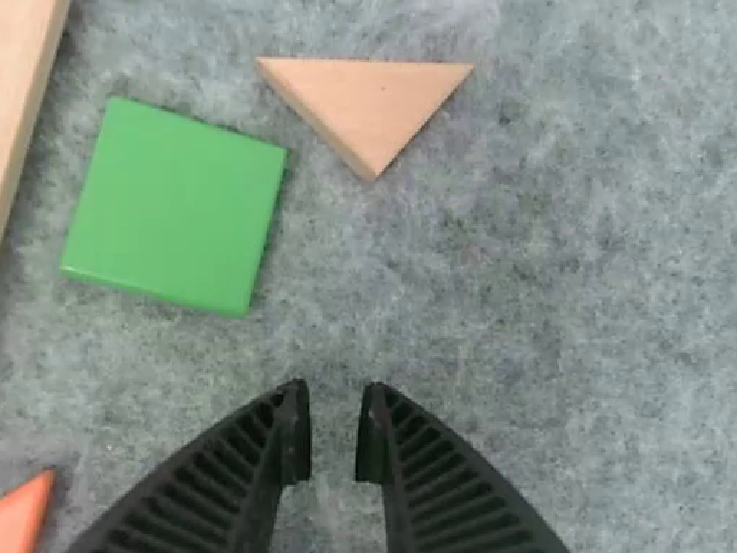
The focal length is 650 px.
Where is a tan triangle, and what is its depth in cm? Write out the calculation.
Pixel: (368, 107)
Edges: (360, 175), (364, 60)
Span in the image = √((364 − 360)² + (175 − 60)²) = 115 px
Actual span ≈ 2.3 cm
Distance = focal length × actual span / span in the image = 650 × 2.3 / 115 = 13.0 cm
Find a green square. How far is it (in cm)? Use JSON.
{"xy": [175, 206], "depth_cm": 12.0}
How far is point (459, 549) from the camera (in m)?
0.08
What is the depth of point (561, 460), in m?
0.15
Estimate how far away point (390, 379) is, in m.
0.14
